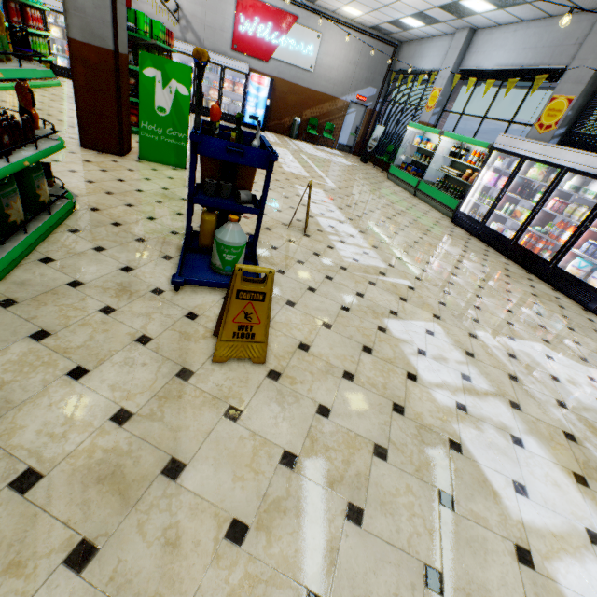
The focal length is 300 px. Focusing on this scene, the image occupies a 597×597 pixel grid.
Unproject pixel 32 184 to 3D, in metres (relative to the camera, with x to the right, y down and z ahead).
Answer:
(-2.47, -1.06, 2.77)

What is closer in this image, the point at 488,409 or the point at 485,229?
the point at 488,409

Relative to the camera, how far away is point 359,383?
2400 millimetres

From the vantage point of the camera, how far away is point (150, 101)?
5332mm

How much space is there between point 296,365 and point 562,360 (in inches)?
135

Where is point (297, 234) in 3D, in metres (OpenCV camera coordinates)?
(-0.02, -1.00, 4.66)

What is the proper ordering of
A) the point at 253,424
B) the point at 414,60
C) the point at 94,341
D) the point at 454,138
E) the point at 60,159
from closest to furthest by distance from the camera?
the point at 253,424, the point at 94,341, the point at 60,159, the point at 454,138, the point at 414,60

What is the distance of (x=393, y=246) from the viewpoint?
541cm

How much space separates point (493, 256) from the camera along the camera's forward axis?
6.72 metres

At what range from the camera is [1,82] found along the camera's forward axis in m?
7.20

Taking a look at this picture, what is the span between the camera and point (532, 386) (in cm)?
299

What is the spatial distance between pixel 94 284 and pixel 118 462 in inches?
63.9

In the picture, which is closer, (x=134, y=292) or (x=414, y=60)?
(x=134, y=292)

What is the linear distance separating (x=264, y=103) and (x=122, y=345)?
14.4 metres

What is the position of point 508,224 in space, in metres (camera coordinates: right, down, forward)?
(5.35, -1.89, 7.59)

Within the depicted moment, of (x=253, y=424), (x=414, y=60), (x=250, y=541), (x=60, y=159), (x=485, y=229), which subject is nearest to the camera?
(x=250, y=541)

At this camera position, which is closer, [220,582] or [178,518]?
[220,582]

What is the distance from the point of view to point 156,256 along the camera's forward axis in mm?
3137

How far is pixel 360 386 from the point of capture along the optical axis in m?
2.38

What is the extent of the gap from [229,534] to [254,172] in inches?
127

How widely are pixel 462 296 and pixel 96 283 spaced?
14.9 ft

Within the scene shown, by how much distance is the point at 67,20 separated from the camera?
4.39 meters

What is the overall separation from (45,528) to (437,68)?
15.4 metres
